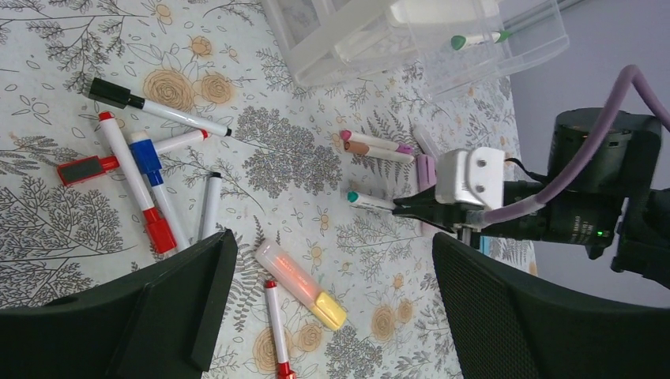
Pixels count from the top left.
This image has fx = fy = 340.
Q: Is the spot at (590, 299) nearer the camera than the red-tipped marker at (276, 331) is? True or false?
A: True
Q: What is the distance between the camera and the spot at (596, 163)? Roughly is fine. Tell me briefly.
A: It's about 26 cm away.
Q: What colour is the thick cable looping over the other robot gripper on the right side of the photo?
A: Dusty purple
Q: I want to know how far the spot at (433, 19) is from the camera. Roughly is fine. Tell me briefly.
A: About 30 cm.
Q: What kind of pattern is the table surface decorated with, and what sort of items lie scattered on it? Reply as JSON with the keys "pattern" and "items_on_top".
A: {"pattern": "floral and leafy", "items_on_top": "markers"}
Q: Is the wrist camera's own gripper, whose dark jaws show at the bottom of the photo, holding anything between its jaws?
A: No, nothing is held between its dark jaws.
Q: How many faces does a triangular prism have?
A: A triangular prism has five faces.
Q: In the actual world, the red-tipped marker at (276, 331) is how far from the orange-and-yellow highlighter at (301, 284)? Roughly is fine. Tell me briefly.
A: Approximately 5 cm.
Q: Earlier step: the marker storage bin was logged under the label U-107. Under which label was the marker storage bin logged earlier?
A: The marker storage bin was logged under the label U-107.
